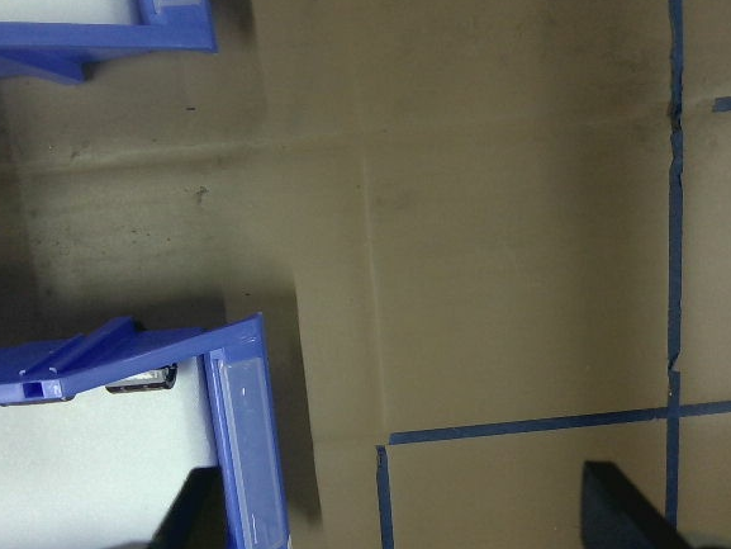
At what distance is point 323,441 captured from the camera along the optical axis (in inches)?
18.05

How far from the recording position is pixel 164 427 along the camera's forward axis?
0.417m

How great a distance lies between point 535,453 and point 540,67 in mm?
292

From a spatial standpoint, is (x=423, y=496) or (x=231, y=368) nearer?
(x=231, y=368)

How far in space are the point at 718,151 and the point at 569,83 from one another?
122 mm

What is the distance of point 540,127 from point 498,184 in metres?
0.049

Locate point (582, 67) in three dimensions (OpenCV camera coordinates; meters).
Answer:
(0.151, -0.144, 0.409)

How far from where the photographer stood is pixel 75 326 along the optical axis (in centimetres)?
43.4

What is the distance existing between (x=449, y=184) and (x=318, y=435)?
216 mm

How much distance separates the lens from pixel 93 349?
1.159ft

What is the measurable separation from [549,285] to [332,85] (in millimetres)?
215

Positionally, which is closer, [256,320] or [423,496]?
[256,320]

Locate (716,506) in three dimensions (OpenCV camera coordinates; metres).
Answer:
(0.287, 0.190, 0.483)

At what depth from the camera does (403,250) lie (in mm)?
430

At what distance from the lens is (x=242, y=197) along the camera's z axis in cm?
41.9

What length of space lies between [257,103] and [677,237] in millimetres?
321

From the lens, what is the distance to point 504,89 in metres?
0.410

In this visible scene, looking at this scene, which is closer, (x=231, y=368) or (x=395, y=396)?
(x=231, y=368)

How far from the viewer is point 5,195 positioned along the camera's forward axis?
0.421m

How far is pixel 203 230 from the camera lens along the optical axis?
42.3 cm

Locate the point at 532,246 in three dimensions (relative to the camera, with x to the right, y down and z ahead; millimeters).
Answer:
(123, -21, 433)
